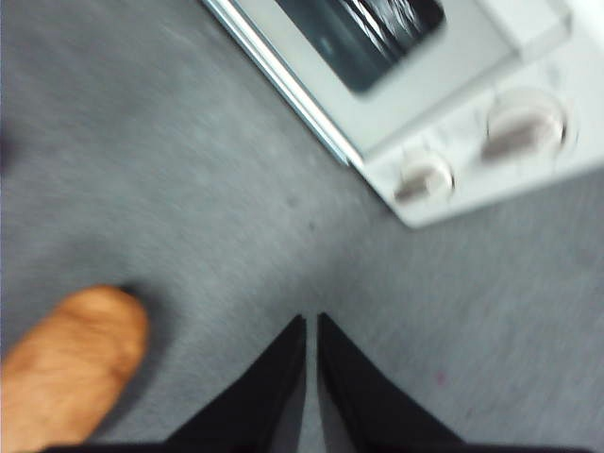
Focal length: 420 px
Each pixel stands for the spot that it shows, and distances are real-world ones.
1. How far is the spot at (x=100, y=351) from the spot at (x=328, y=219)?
approx 18.3 cm
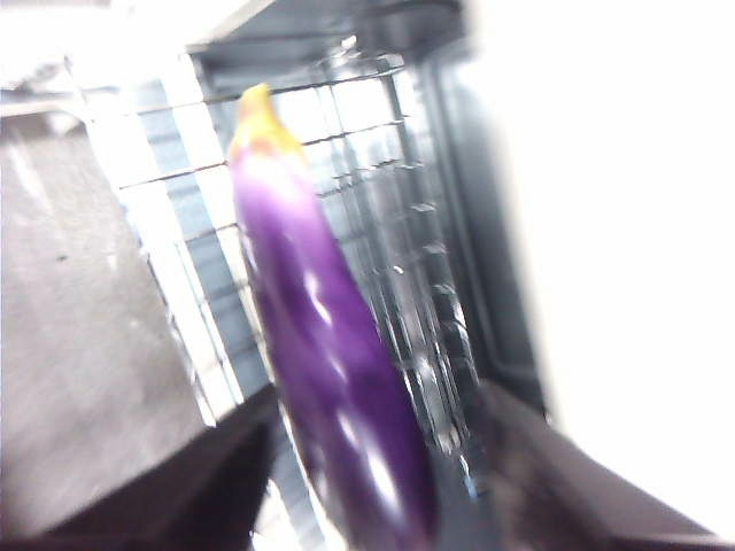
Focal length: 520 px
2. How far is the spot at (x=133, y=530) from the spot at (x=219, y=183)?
approx 18.5 cm
